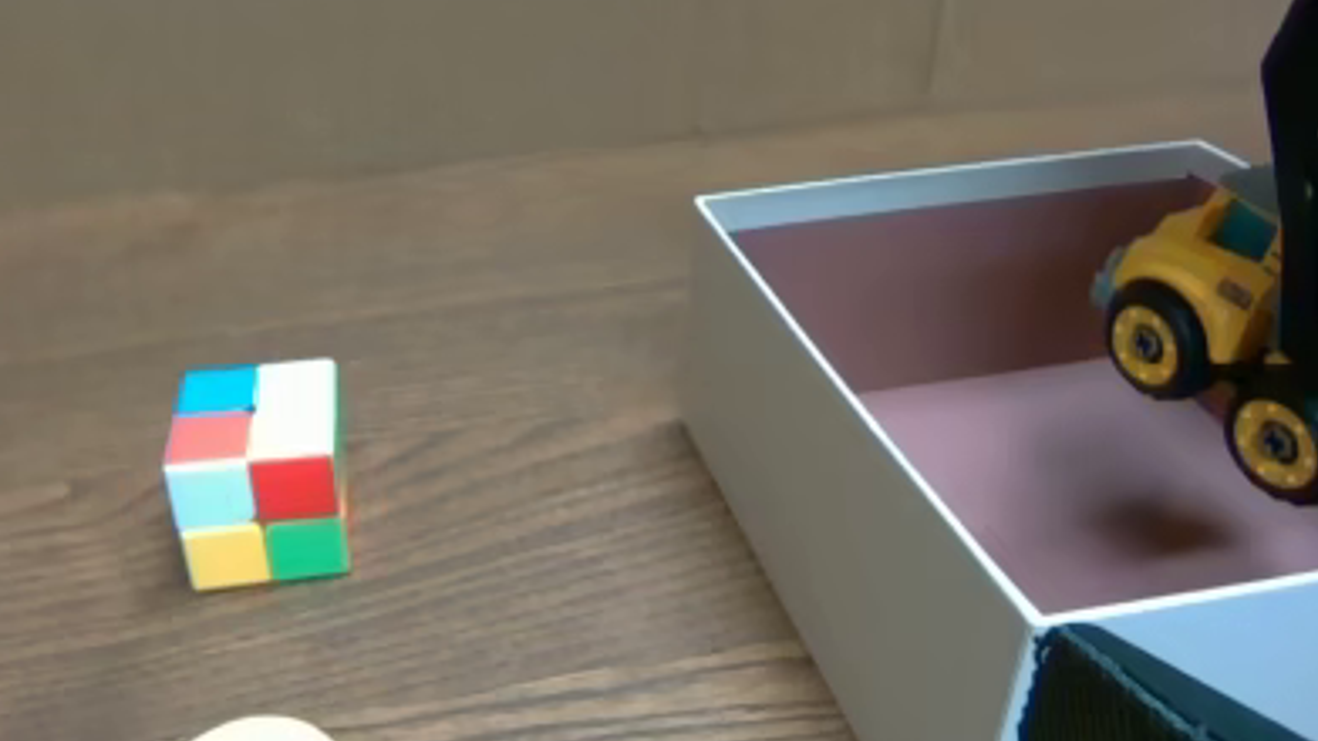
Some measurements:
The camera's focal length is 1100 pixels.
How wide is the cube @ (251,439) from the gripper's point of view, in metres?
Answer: The true width of the cube @ (251,439) is 0.050 m.
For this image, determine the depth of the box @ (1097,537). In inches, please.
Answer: The box @ (1097,537) has a depth from the camera of 13.6 in.
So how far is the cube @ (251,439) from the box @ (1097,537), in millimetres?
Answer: The segment joining the cube @ (251,439) and the box @ (1097,537) has a length of 266 mm.
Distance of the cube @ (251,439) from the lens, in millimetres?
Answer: The camera is separated from the cube @ (251,439) by 322 mm.
